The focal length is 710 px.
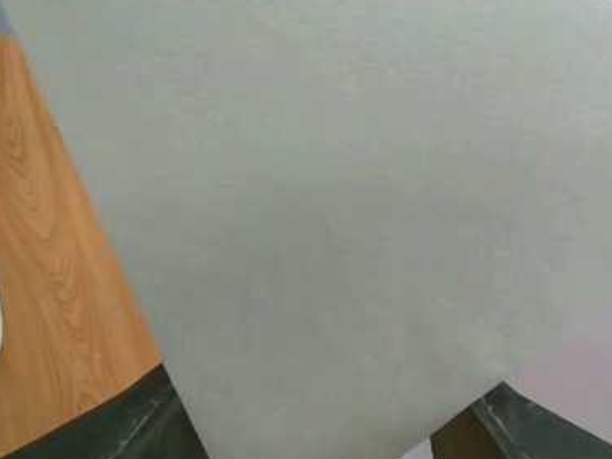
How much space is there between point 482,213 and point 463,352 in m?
0.021

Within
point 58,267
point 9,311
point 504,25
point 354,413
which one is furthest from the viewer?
point 58,267

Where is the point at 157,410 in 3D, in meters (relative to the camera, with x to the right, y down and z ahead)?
(-0.021, 0.026, 0.100)

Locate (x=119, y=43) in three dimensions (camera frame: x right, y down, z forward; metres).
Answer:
(-0.023, -0.023, 0.089)

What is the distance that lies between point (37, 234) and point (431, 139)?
61.3cm

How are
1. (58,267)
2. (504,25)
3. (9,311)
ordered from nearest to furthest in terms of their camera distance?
(504,25) → (9,311) → (58,267)

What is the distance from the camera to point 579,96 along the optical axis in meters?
0.084

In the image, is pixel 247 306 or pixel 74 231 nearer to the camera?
pixel 247 306

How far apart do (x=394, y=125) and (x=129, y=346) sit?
0.589 meters

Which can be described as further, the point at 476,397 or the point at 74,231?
the point at 74,231

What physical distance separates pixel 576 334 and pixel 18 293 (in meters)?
0.506

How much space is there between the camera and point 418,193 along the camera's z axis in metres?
0.090

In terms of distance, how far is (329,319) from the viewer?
0.323 feet

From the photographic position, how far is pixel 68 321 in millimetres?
615

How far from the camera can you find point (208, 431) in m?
0.106

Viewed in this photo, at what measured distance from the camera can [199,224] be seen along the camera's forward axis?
0.095m

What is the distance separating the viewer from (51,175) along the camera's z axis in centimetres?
69.1

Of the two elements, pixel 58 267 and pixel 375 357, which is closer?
pixel 375 357

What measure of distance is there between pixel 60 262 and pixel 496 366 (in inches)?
23.52

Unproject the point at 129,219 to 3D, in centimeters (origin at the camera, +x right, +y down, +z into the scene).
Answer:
(-2.3, -0.1, 9.5)

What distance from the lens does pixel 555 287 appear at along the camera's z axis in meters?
0.092

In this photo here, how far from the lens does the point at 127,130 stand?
3.61 inches

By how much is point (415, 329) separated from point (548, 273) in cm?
1.9
